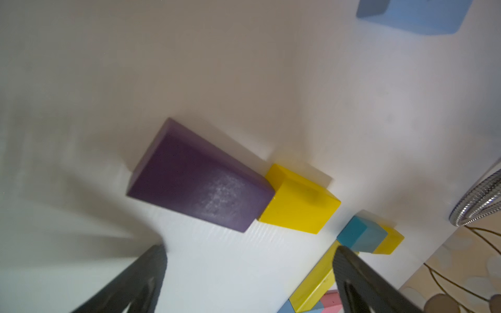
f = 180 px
Input: Am I, at my fingertips, closer than 2.5 cm to the yellow block at pixel (303,204)? Yes or no?
Output: No.
Input: Say the move that gets the fingers lined up with the light blue block at pixel (421,16). I need it in cm. Count right and down as positive.
Output: [+7.7, -10.5]
Input: Is the purple block at pixel (188,177) less than 14 cm from the gripper's fingertips? Yes or no?
Output: Yes.
Input: Depth estimate for the light blue block at pixel (421,16), please. I need it in cm.
Output: 7.8
